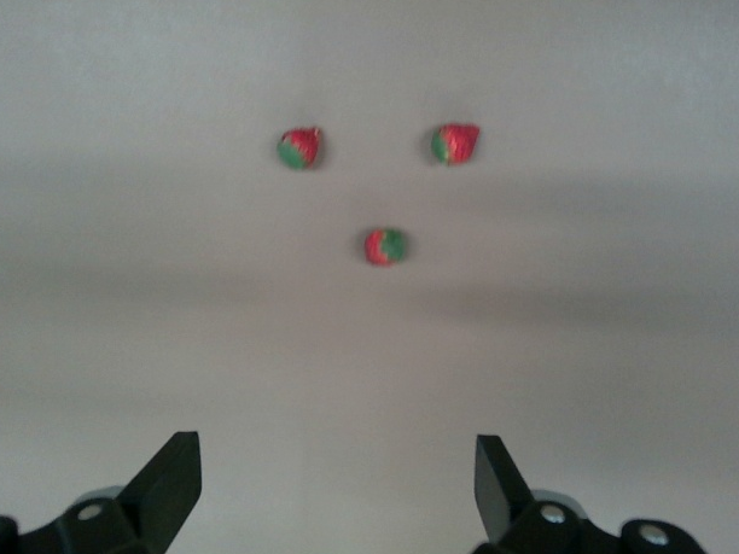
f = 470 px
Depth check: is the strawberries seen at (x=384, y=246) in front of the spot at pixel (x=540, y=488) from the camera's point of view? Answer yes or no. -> Yes
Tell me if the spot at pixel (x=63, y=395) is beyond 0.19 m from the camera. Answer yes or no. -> Yes
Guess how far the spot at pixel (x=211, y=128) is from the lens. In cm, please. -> 38.0 cm.
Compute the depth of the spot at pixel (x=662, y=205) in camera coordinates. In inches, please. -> Roughly 15.0 in.
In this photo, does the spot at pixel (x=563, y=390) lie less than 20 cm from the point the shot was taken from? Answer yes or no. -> No
